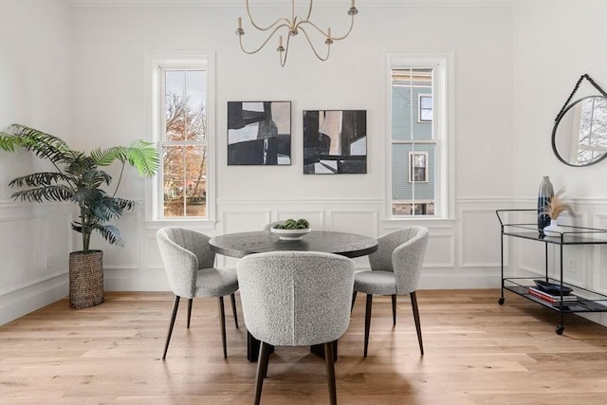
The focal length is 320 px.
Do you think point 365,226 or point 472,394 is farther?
point 365,226

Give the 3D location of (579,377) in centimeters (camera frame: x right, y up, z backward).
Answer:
(162, -103, -187)

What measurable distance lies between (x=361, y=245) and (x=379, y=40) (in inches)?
105

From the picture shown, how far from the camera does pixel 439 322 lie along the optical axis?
267cm

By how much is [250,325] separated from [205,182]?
2.49m

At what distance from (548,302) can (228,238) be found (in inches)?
104

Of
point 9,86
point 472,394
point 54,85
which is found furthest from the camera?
point 54,85

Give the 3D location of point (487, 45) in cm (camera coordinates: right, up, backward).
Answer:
(207, 178, -361)

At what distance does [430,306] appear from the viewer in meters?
3.05

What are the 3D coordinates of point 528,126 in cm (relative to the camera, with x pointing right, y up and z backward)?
(241, 81, -342)

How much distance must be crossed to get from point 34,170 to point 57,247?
0.81 m

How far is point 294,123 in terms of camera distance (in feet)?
11.7

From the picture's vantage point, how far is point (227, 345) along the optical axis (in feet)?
7.52

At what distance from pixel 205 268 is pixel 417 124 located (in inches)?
111

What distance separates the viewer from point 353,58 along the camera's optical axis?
3.58 metres

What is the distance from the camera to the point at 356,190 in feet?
11.8

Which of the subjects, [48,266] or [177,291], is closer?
[177,291]

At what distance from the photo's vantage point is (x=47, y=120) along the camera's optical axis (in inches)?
126

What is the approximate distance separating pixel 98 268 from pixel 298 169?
7.41ft

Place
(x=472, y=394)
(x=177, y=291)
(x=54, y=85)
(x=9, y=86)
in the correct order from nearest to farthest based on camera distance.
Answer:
(x=472, y=394)
(x=177, y=291)
(x=9, y=86)
(x=54, y=85)

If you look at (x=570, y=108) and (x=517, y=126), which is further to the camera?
(x=517, y=126)

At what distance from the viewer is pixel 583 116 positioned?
9.12 ft

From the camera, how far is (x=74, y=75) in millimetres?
3547
